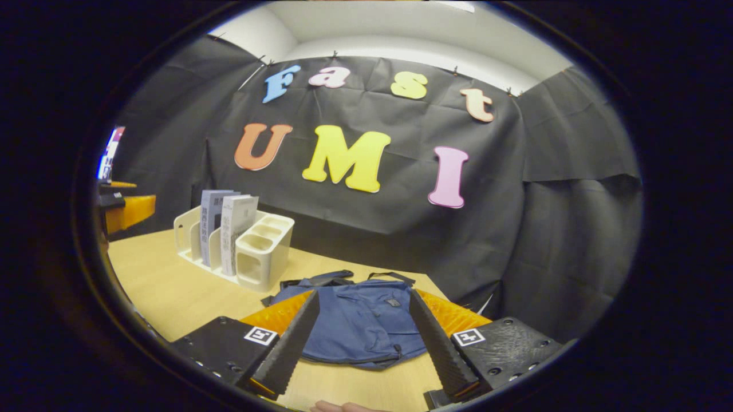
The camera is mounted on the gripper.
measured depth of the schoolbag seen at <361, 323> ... 0.317 meters
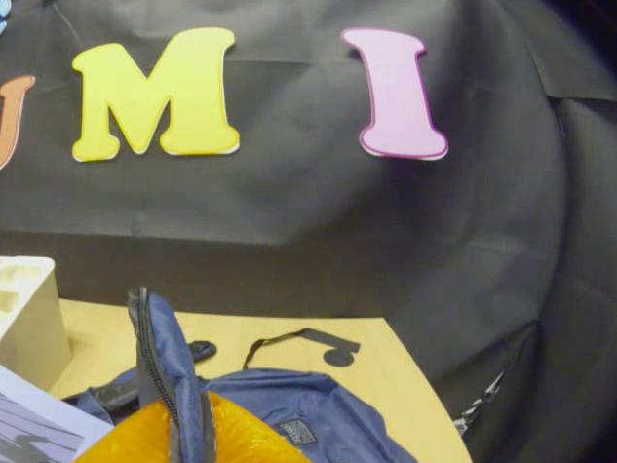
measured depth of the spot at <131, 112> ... 0.524 meters
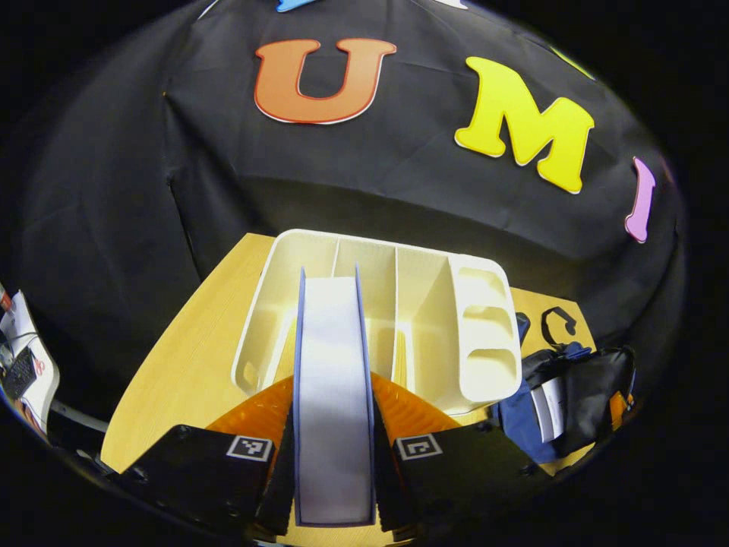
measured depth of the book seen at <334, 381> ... 0.114 meters
